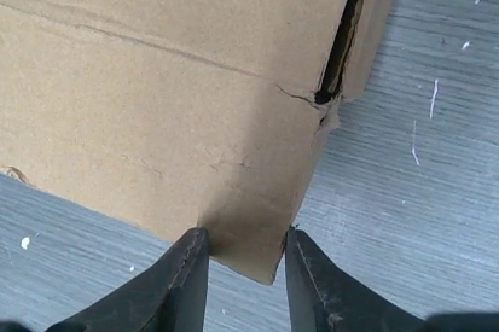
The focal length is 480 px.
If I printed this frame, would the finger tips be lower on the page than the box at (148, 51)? Yes.
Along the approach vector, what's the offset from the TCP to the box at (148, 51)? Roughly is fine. I'd say 0.04 m.
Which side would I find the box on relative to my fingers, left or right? Left, as far as I can tell.
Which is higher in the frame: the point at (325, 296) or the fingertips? In the frame, the fingertips appear higher than the point at (325, 296).
